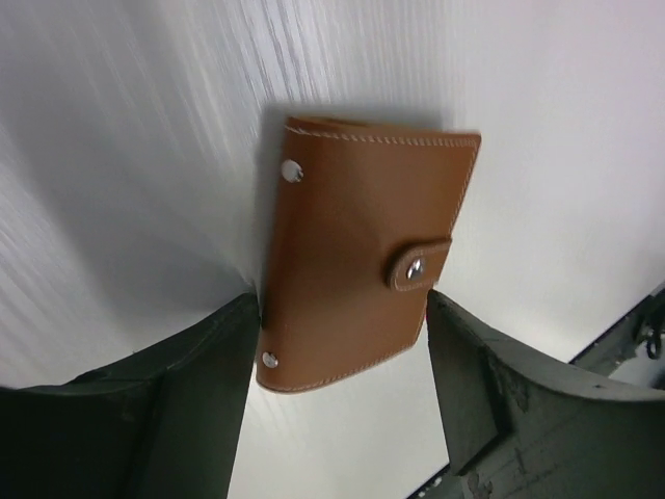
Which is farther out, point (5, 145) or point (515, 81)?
Point (515, 81) is the farther one.

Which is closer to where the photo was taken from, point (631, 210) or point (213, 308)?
Point (213, 308), I think.

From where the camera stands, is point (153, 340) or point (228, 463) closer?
Going with point (228, 463).

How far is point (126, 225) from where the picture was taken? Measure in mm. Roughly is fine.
It's 111 mm away.

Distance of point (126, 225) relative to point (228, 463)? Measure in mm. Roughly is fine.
About 72 mm, straight-line.

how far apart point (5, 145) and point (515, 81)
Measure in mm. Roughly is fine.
It's about 175 mm.

